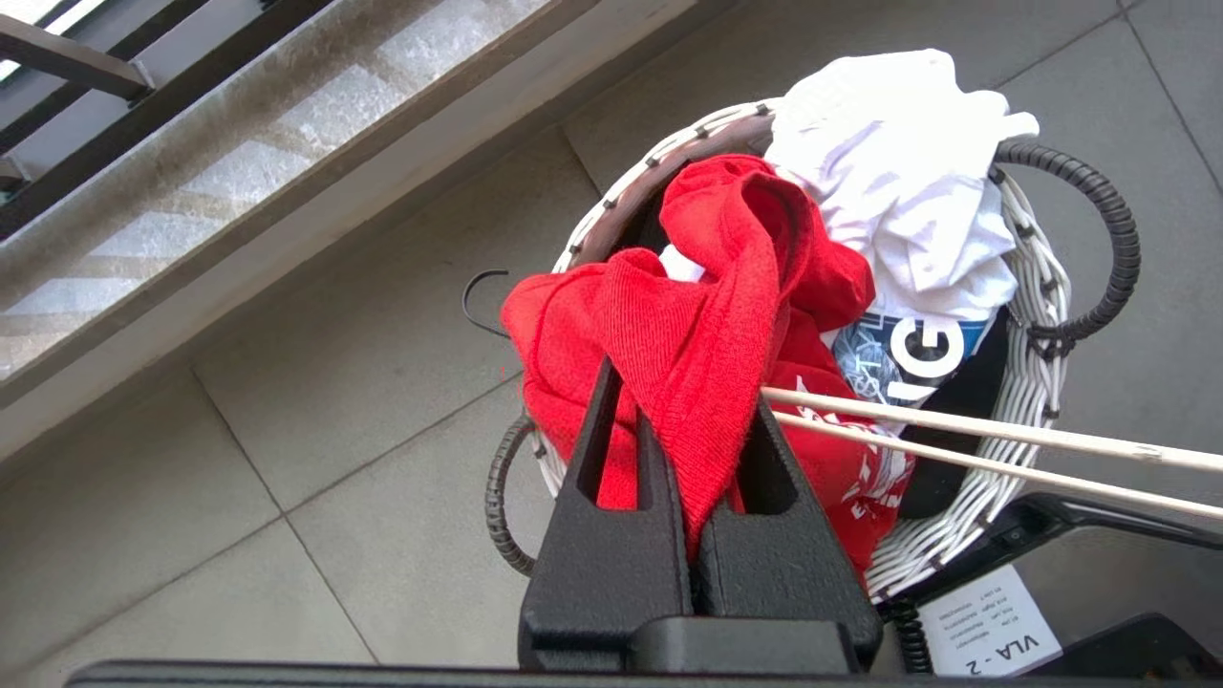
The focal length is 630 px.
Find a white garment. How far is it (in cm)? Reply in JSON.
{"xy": [885, 137], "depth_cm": 39.1}
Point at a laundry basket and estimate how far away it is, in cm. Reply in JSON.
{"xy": [928, 541], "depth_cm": 45.6}
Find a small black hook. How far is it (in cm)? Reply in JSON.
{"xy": [478, 275], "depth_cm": 79.7}
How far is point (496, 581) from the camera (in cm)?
86.0
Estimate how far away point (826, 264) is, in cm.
38.3
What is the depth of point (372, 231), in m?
0.77
